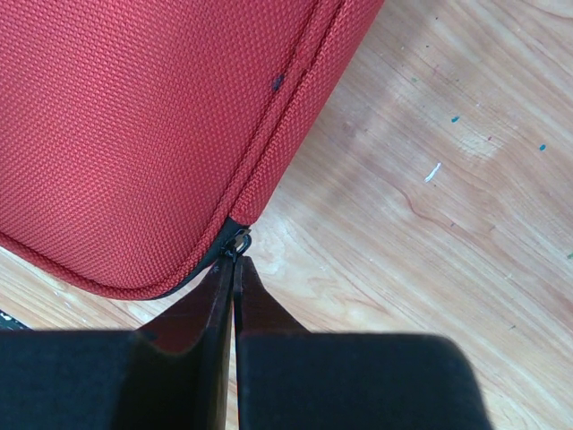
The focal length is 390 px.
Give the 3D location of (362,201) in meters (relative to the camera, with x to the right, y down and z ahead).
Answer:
(0.042, -0.008, 0.222)

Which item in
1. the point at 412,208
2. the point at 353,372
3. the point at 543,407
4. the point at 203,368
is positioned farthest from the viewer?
the point at 543,407

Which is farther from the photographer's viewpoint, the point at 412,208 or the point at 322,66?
the point at 412,208

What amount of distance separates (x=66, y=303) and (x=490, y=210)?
0.283 m

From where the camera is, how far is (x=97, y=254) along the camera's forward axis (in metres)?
0.125

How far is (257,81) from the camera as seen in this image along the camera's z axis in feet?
0.357

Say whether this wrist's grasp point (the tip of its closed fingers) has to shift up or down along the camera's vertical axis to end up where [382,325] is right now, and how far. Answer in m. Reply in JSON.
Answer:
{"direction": "down", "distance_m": 0.052}

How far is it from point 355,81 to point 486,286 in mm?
142

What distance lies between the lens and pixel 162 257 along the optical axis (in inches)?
4.99

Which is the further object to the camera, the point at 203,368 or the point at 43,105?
the point at 43,105

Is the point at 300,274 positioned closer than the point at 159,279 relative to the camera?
No

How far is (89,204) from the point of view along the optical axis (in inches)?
4.64

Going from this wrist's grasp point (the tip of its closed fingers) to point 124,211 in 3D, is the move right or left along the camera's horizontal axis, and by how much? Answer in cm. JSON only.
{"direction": "left", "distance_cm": 3.2}

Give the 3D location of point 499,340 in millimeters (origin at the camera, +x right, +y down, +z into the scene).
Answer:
(131, 78, 251)

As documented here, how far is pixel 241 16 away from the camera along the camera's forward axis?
10.2 centimetres

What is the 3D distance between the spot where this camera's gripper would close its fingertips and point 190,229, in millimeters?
30

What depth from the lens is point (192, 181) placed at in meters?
0.117

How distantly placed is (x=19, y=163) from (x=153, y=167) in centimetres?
4.5

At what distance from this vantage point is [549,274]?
231 mm

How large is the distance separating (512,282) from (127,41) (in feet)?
0.774

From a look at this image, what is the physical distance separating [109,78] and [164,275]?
0.215 feet

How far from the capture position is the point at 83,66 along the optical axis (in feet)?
0.343

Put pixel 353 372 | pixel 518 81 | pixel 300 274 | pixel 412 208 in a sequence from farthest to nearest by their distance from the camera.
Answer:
1. pixel 300 274
2. pixel 412 208
3. pixel 518 81
4. pixel 353 372

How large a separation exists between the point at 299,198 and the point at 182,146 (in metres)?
0.118

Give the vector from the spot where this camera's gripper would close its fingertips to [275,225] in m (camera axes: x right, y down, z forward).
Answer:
(0.013, -0.013, 0.083)

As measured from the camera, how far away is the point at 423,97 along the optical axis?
19.9cm

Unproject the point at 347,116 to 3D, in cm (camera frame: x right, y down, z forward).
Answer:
(3.2, -5.2, 20.4)
